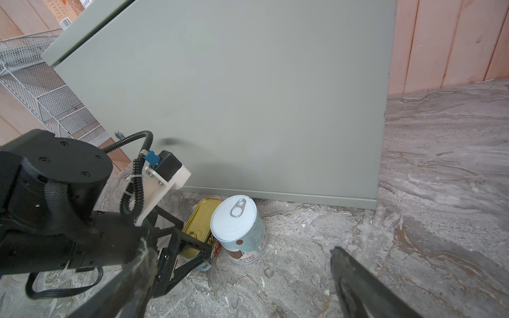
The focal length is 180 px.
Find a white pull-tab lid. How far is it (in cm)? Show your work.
Location: (234, 216)
Edge pixels: (217, 238), (250, 198)
Size in the image = √((250 - 217)² + (238 - 198)²) = 52 px
True size ≈ 7.3 cm
Distance from the camera = focal length × true size / size in the image = 180 × 7.3 / 52 = 25.3 cm
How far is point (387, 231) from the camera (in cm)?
23.7
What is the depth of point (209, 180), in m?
0.386
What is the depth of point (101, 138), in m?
0.614
